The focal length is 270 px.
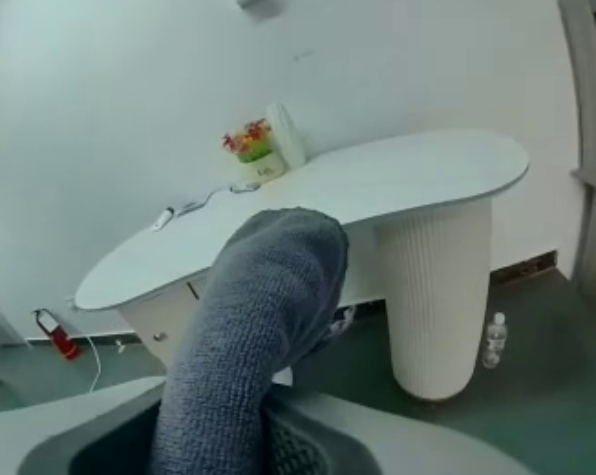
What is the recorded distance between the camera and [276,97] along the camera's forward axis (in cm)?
86.3

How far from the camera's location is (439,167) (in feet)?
1.863

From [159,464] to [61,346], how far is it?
7.602ft

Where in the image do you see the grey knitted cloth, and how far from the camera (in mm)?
(236,331), 78 mm

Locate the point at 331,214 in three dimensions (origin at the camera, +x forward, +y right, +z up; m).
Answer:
(0.535, 0.064, 0.043)

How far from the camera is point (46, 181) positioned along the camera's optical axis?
98.6 centimetres

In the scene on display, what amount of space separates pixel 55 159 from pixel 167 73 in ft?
2.345

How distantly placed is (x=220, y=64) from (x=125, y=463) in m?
1.006

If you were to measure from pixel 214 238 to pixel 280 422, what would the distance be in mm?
593

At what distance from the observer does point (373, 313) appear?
4.107 ft

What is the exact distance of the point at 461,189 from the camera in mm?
466

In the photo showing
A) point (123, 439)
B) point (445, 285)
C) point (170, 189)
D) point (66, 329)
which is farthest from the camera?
point (66, 329)

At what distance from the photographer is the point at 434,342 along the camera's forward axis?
2.465 ft

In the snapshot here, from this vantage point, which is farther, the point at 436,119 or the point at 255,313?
the point at 436,119

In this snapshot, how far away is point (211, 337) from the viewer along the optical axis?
76 millimetres

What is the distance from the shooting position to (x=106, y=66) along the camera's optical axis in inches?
30.50

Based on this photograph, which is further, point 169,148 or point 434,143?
point 169,148

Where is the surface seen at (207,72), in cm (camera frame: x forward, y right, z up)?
(81.7, -27.1, 56.2)
